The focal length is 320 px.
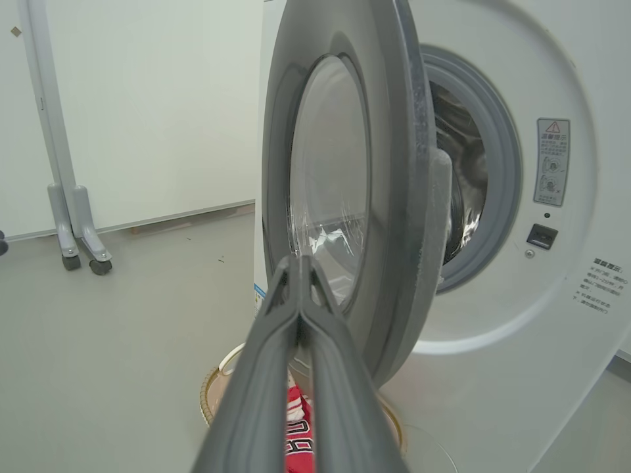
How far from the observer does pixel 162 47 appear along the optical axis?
1000 millimetres

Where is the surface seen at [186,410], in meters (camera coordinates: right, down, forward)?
(-0.259, 0.349, 0.600)

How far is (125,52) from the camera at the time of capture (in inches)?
37.01

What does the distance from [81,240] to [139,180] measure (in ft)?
0.991

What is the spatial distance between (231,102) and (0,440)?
1146 mm

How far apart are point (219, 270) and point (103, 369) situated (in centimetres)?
50.3

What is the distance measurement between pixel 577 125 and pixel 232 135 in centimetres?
113.2

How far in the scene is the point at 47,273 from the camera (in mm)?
989

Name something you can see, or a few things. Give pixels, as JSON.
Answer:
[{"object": "drum", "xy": [461, 171]}, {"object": "grey gasket", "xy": [507, 165]}]

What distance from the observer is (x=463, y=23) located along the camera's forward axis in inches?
12.08

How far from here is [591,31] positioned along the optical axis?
26.3 centimetres

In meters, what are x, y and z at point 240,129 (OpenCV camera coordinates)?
(-0.294, -0.412, 1.251)

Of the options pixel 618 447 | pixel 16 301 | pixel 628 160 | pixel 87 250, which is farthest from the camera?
pixel 87 250

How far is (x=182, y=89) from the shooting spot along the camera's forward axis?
3.516 feet

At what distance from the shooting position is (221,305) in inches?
36.62

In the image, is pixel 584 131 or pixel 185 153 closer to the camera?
pixel 584 131

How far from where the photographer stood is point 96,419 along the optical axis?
0.548m

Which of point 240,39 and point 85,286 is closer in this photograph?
point 85,286
